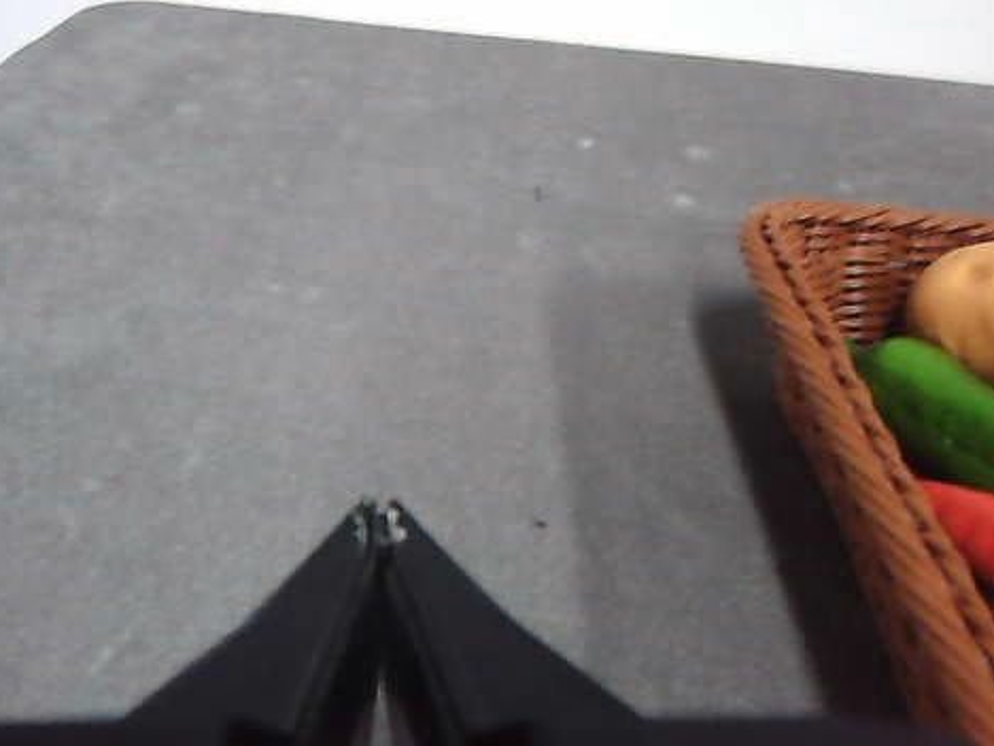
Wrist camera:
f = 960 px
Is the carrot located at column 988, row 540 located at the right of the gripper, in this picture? Yes
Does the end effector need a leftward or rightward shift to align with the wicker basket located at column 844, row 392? To center on the wicker basket located at column 844, row 392, the arm must translate right.
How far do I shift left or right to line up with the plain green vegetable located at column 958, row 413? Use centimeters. With respect to the gripper tips, the lateral displacement of the plain green vegetable located at column 958, row 413 is 18.4 centimeters right.
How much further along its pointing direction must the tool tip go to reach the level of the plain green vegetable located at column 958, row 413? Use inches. Looking down the gripper's axis, the fingertips are behind the plain green vegetable located at column 958, row 413 by 7.0 inches.
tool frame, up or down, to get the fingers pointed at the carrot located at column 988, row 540 In the gripper's frame, pointing straight at the carrot located at column 988, row 540 requires the gripper to move down.
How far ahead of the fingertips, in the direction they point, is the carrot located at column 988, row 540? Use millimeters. In the pointing direction, the distance still to close between the jaws and the carrot located at column 988, row 540 is 132 millimeters.
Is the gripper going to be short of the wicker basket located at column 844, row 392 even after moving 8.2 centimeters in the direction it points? Yes
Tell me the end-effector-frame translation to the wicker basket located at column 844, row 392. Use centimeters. Measured from the fingertips in the end effector's frame, the wicker basket located at column 844, row 392 lies 12.7 centimeters right, 3.6 centimeters down and 13.9 centimeters forward.
